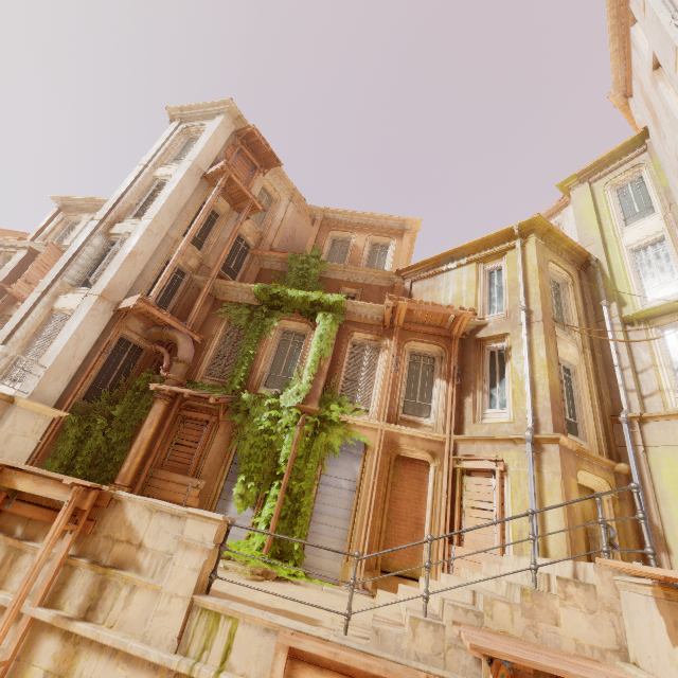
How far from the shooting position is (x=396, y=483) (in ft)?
35.9

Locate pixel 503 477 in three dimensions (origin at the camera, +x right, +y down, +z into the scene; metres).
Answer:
(4.70, 3.95, 9.68)

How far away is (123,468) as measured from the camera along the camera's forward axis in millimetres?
10102

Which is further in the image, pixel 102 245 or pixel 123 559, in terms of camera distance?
pixel 102 245

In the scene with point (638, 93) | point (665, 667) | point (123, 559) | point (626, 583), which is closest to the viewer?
point (665, 667)

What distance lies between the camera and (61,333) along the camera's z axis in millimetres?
10992

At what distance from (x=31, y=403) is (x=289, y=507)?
26.2 ft

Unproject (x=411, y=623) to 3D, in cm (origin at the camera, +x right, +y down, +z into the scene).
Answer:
(97, 382, 455)

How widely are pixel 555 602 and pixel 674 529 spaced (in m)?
7.41

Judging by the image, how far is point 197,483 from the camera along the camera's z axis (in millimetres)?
10609

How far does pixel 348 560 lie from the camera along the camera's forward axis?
9.71 metres

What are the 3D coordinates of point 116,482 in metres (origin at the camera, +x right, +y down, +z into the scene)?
(-6.52, 4.19, 9.91)

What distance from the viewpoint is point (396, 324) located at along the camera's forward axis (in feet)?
42.9

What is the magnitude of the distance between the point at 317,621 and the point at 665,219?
55.9 feet

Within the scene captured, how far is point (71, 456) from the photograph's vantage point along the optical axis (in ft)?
33.9

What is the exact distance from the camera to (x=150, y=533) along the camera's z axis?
18.1 ft

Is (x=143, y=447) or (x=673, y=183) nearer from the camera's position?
(x=143, y=447)

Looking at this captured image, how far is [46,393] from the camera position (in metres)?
10.2

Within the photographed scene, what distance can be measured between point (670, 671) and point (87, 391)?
14501 millimetres

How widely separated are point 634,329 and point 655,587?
32.1ft

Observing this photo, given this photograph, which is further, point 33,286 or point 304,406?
point 33,286

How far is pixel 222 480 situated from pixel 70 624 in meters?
6.01

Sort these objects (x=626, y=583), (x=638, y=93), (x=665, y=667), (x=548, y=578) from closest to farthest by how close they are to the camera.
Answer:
(x=665, y=667) → (x=626, y=583) → (x=548, y=578) → (x=638, y=93)
